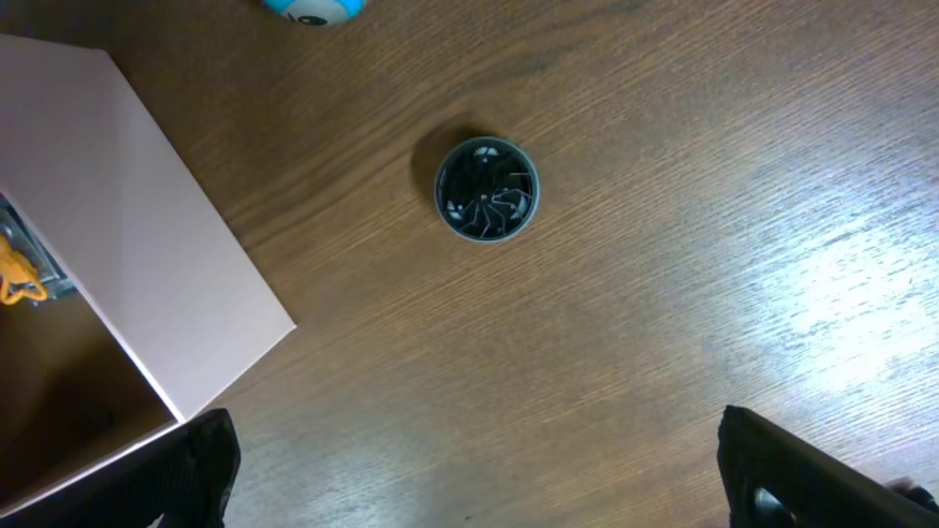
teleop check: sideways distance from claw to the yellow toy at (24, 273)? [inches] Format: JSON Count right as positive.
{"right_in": -8}
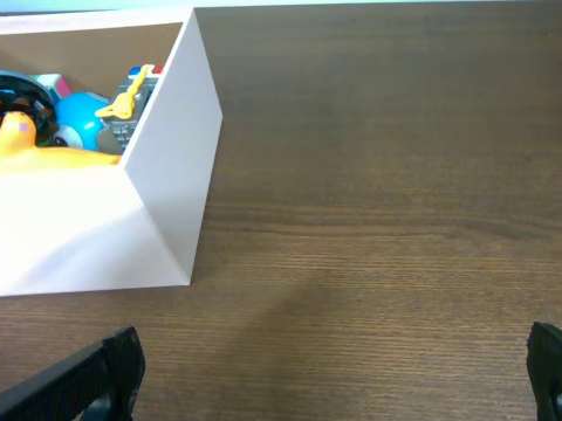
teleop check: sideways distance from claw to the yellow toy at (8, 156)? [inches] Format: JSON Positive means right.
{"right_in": -8}
